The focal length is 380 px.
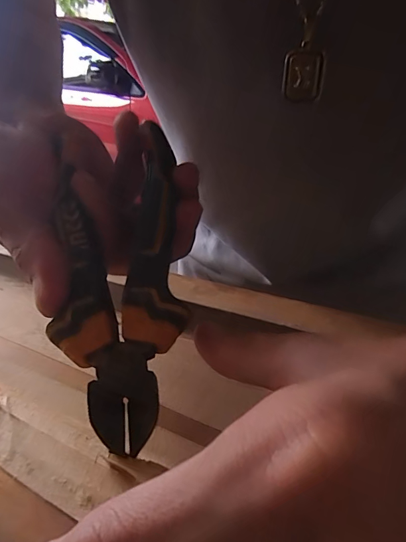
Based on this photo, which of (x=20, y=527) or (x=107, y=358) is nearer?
(x=20, y=527)

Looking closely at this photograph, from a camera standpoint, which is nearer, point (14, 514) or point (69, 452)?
point (14, 514)

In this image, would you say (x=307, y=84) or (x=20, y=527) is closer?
(x=20, y=527)

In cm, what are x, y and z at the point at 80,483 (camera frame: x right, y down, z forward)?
(-3.5, 6.1, 10.9)

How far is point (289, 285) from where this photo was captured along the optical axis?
36.0 cm

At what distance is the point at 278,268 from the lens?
36.2 cm

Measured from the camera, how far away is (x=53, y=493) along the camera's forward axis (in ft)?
0.349

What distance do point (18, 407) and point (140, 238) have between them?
0.259 ft

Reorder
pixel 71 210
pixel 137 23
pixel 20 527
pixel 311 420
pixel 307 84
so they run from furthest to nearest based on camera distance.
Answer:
pixel 137 23, pixel 71 210, pixel 307 84, pixel 20 527, pixel 311 420

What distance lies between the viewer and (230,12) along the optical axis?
168 millimetres

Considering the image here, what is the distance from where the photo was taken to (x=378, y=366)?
0.078 metres

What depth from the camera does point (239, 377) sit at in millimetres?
127

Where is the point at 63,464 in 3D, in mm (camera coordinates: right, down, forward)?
(-43, 59, 116)

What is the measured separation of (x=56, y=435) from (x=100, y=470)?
0.080 ft

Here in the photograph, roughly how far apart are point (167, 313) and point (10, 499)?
0.070m

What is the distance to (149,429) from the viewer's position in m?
0.127

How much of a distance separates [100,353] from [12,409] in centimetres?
4.1

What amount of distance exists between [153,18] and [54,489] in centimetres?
21.9

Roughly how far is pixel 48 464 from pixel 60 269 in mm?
67

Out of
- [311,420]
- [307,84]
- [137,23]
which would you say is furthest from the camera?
[137,23]

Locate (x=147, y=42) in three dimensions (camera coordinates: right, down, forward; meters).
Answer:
(-0.032, -0.132, 0.218)

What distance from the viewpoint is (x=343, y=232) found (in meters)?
0.335

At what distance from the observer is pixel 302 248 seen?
1.159 feet
